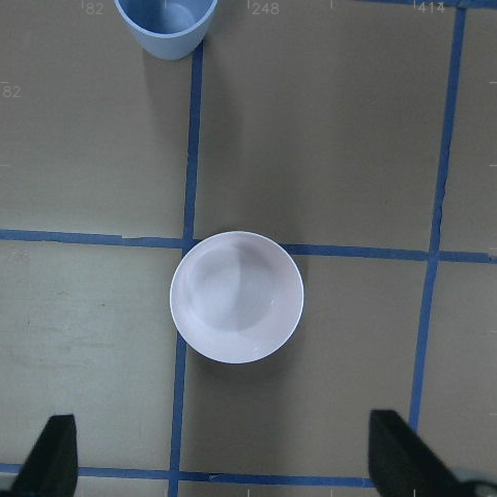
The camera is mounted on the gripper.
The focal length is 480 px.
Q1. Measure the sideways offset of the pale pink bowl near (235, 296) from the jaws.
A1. Right 3.7 centimeters

